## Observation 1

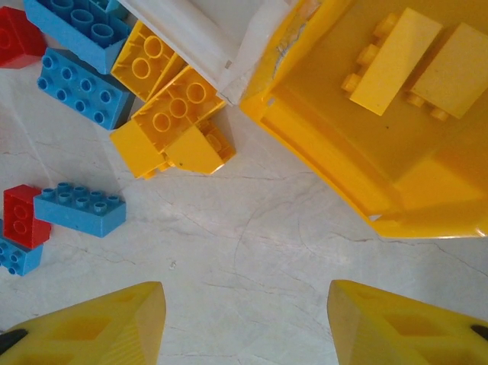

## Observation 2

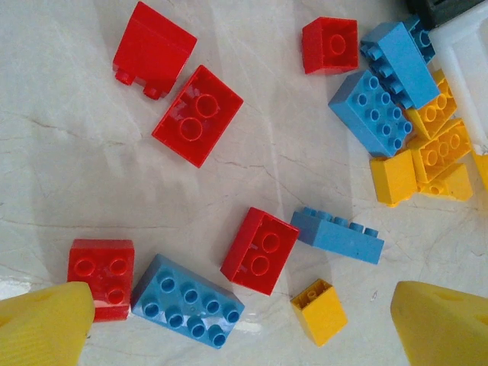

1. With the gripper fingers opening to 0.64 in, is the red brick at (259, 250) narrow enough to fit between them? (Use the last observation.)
No.
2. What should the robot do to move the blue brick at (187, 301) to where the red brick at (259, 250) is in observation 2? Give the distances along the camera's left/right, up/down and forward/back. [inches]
right 1.7, up 1.0 and forward 0.8
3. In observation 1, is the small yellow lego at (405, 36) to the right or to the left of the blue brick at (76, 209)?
right
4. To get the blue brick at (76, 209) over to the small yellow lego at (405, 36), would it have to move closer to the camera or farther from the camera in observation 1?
closer
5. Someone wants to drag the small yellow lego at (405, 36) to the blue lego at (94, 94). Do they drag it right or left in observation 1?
left
